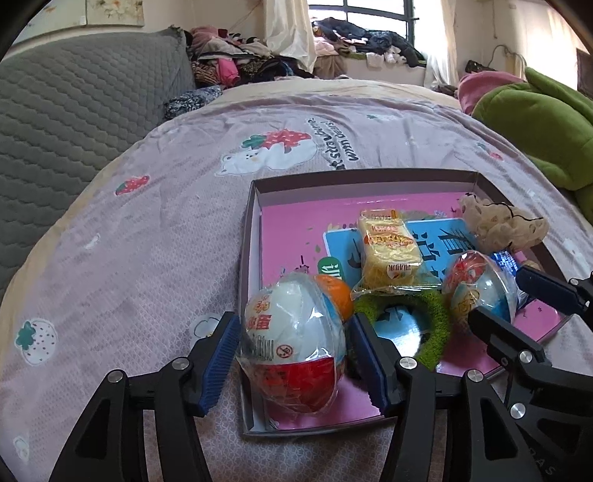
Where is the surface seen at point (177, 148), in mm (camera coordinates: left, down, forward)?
(244, -193, 418)

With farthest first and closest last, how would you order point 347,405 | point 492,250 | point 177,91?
point 177,91, point 492,250, point 347,405

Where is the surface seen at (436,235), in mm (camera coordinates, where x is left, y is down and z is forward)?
(-140, -7, 208)

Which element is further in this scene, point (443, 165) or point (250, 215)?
point (443, 165)

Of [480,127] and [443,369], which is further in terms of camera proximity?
[480,127]

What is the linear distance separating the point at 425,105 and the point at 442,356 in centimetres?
78.6

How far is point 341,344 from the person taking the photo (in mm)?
100

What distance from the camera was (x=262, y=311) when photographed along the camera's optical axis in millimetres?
100

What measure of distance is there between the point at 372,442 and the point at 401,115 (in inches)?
24.18

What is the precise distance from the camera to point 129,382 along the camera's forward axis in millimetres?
57

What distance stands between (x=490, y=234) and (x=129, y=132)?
98.7 cm

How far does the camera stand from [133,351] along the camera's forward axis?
13.4 centimetres

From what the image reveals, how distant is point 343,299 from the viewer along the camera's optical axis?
13.9 centimetres

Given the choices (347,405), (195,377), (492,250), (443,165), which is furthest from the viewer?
(443,165)

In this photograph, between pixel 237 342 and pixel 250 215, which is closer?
pixel 237 342

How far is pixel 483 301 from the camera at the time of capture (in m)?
0.105

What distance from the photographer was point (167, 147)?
43.4 cm

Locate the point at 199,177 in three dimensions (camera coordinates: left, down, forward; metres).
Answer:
(0.138, -0.093, 0.314)

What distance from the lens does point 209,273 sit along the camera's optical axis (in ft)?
0.619

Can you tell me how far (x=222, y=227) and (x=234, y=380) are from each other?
0.150 meters

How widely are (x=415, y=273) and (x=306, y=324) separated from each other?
0.080m

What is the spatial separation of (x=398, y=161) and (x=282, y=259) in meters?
0.246

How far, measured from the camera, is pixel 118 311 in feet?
0.525
